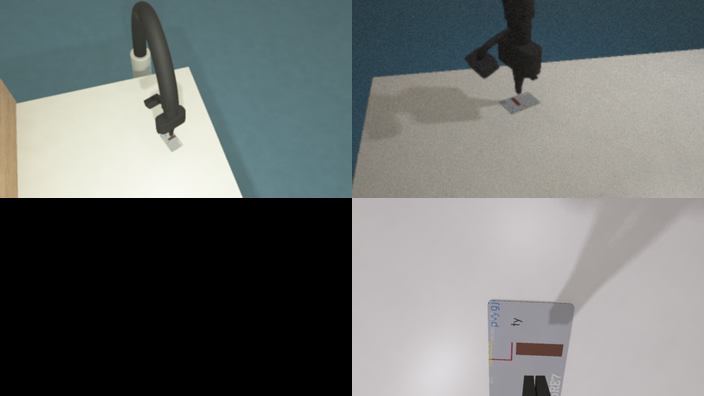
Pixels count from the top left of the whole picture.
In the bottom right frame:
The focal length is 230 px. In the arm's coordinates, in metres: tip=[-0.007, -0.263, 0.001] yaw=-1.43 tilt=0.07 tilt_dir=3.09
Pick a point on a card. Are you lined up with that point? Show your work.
Card: pixel (527, 346)
Going straight down, the gripper lands at: (532, 351)
Gap right in the picture ≈ -0.003 m
Gap up in the picture ≈ 0.005 m
Picture right, in the arm's axes = (cos(yaw), sin(yaw)) = (cos(-1.43), sin(-1.43)) = (0.140, -0.990)
Picture up, in the arm's axes = (-sin(yaw), cos(yaw)) = (0.990, 0.140)
Move = gap right × picture right + gap up × picture up = -0.003 × (0.140, -0.990) + 0.005 × (0.990, 0.140) = (0.005, 0.004) m
New position = tip + move = (-0.007, -0.263) + (0.005, 0.004) = (-0.002, -0.259) m
Distance to move = √(0.005² + 0.004²) = 0.006 m
Lined up (within 0.02 m)? 0.006 < 0.02, so yes
